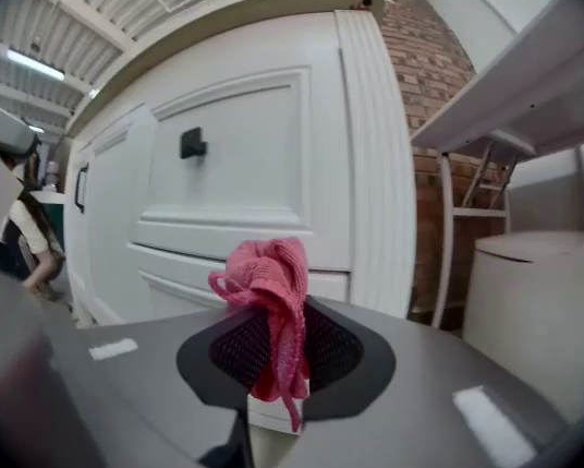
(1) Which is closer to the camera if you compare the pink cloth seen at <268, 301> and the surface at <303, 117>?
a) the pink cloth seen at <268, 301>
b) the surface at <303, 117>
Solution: a
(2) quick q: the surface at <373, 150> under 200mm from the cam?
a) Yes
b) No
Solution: a
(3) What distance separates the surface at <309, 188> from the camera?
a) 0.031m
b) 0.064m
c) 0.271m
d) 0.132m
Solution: d
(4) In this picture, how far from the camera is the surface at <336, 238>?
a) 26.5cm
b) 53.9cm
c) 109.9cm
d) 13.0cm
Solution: d
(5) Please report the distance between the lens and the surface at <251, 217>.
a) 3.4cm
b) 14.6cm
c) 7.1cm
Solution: b
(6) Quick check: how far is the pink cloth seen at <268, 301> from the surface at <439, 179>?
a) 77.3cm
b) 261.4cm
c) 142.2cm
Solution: a
